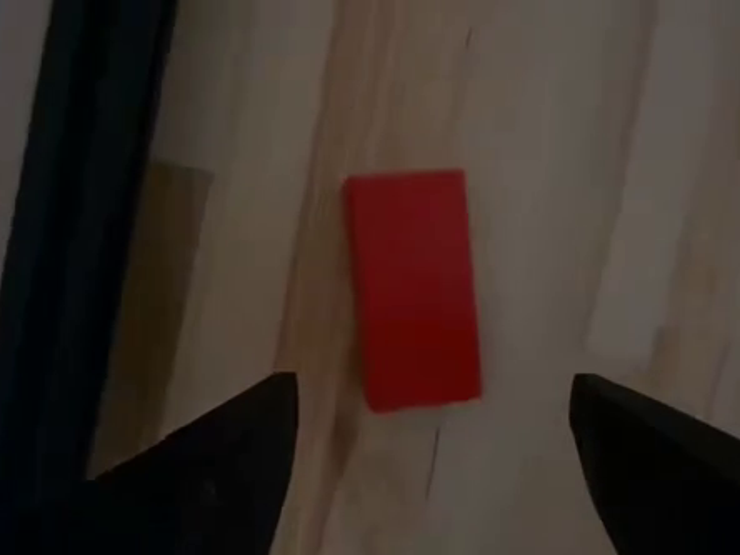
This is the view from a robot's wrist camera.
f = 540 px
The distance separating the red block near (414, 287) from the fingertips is 4 cm.
